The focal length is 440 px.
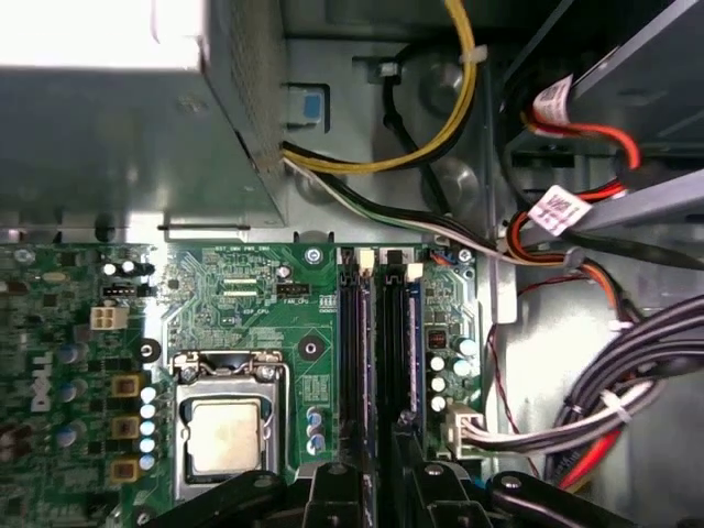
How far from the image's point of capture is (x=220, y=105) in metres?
0.079

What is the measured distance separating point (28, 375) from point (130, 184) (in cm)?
12.4

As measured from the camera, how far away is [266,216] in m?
0.185

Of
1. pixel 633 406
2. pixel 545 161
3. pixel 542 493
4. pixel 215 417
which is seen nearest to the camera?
pixel 542 493

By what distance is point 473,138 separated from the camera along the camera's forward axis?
22.6cm

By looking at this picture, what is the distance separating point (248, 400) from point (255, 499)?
0.100m

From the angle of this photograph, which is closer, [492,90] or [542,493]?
[542,493]

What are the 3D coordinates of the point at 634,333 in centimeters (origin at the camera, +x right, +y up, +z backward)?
(10.5, -2.4, -15.9)

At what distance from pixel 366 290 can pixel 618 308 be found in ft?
0.345

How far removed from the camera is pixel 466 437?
0.181 metres

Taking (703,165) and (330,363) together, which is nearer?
(330,363)

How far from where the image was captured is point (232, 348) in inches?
7.92

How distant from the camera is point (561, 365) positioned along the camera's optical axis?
0.228 metres

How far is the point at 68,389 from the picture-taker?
0.638ft

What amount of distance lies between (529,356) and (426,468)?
13.6cm

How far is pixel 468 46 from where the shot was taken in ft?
0.492

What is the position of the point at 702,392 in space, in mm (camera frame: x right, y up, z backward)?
(191, -66, -234)

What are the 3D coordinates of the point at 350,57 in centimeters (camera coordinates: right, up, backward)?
(0.0, 11.1, -22.6)

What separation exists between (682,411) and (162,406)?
0.267m

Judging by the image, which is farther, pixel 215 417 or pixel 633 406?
pixel 215 417

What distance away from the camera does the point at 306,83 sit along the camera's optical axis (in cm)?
22.3

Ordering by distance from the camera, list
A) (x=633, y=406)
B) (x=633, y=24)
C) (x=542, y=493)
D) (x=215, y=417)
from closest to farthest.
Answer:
1. (x=542, y=493)
2. (x=633, y=24)
3. (x=633, y=406)
4. (x=215, y=417)

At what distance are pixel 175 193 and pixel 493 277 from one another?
15.2 centimetres
